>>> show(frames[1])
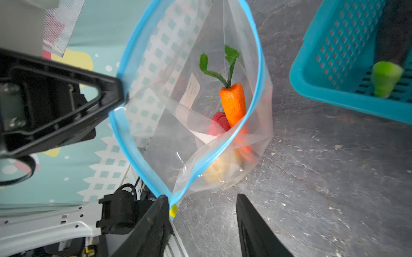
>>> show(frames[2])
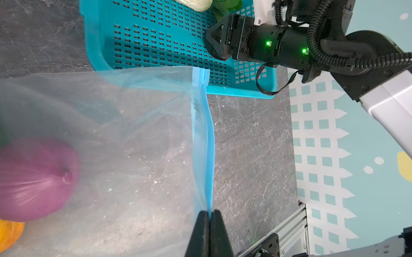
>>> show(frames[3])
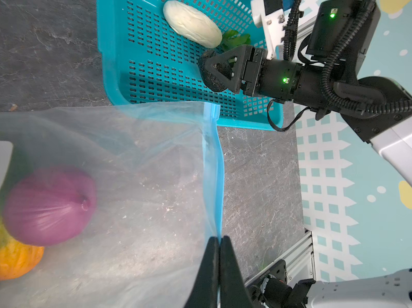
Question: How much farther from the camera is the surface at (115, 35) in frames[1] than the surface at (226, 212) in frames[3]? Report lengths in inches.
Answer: 4 in

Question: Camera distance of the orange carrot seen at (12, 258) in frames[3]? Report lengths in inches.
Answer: 7 in

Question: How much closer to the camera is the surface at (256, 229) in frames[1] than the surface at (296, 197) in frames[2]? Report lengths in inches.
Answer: 23 in

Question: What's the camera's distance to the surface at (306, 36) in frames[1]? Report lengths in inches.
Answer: 7 in

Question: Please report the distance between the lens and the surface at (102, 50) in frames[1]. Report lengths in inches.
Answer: 19 in

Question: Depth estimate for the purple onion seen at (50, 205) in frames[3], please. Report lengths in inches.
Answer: 8 in

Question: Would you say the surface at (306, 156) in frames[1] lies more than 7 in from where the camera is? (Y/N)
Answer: Y

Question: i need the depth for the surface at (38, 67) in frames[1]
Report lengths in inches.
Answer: 4 in

